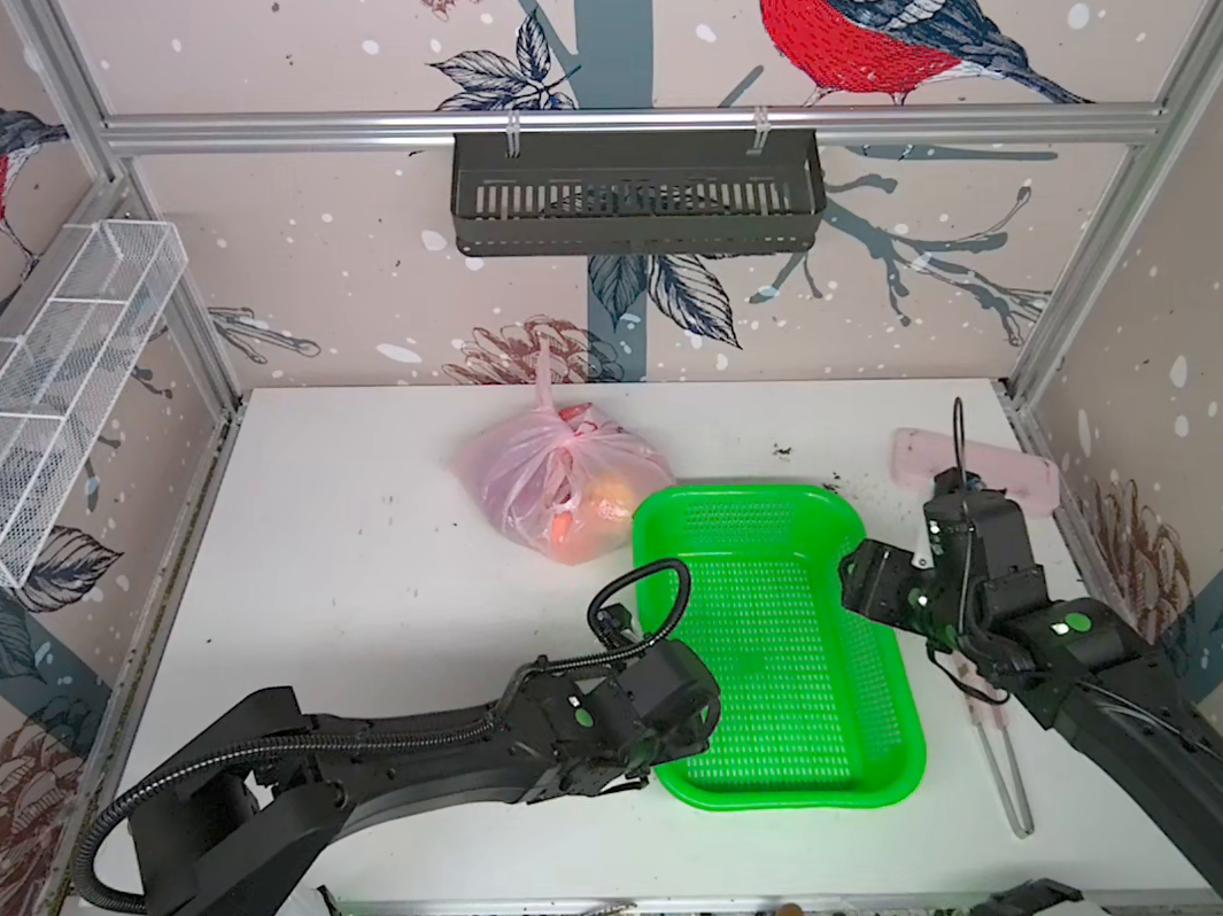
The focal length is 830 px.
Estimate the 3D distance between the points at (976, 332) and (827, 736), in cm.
67.0
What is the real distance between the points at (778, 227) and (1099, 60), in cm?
39.0
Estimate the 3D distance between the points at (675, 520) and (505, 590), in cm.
22.9
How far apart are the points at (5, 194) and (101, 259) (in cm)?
11.2
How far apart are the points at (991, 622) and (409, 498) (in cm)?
74.5
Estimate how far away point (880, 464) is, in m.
1.152
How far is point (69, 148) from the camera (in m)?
0.944
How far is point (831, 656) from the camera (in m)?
0.958
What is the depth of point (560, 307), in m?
1.204
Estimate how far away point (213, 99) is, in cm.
96.7
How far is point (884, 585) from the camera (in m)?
0.721
